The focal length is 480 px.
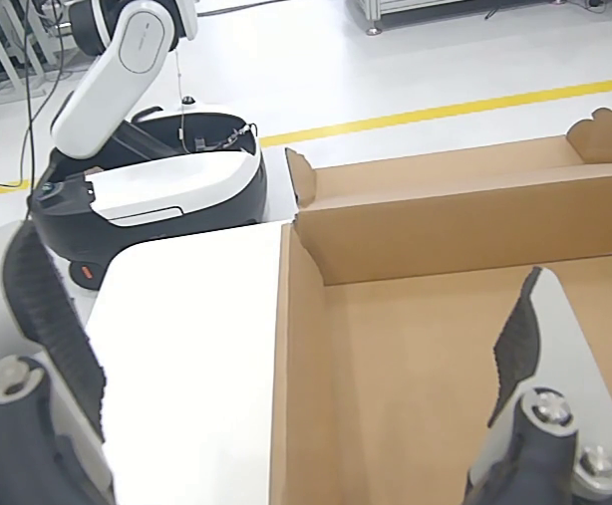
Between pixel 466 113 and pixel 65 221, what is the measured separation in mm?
1631

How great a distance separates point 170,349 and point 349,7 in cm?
340.7

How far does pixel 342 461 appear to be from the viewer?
10.92 inches

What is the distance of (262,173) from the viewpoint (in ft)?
5.054

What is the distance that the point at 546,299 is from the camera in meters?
0.108

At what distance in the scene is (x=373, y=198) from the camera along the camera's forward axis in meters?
0.368

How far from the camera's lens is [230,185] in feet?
4.403

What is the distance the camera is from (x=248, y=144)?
155.8cm

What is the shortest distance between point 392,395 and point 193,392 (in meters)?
0.142

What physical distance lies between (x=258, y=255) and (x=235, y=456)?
189 mm

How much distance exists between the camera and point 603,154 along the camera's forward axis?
1.558 feet

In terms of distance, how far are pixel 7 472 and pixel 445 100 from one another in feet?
7.529

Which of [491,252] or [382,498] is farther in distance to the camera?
[491,252]

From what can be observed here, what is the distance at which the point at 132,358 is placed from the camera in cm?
37.4

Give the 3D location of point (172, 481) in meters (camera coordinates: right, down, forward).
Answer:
(-0.085, 0.147, 0.298)

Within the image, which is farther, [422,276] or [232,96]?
[232,96]

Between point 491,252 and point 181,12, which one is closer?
point 491,252

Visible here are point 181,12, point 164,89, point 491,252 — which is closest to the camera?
point 491,252

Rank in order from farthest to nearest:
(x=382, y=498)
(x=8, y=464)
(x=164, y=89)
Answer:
(x=164, y=89)
(x=382, y=498)
(x=8, y=464)

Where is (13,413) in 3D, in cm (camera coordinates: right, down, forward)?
(-4.9, 2.7, 7.6)

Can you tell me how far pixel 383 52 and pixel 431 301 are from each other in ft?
8.379

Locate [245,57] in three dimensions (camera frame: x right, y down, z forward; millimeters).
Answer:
(-366, -1191, 2859)

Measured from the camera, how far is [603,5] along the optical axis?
2726 mm
